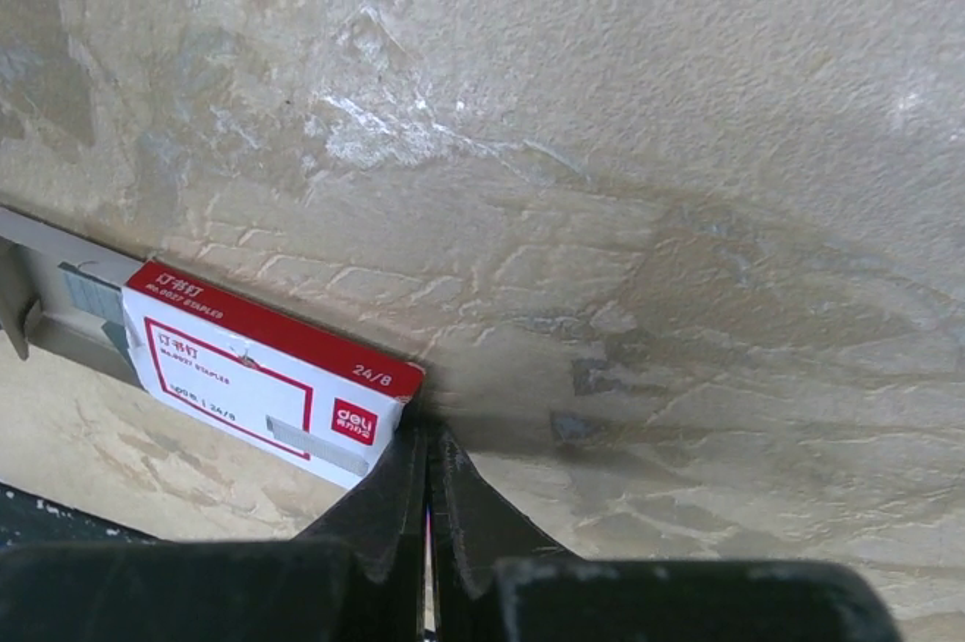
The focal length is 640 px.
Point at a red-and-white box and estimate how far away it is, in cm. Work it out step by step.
Location: (264, 375)
Endpoints: (127, 325), (392, 430)
Size in pixels = sqrt((392 - 127)^2 + (430 - 325)^2) = 285 px
True size ≈ 6.6 cm
Distance from the camera = focal length * true size / size in pixels = 640 * 6.6 / 285 = 14.8 cm
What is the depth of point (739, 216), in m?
0.092
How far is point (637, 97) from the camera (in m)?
0.086
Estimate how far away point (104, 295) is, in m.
0.143
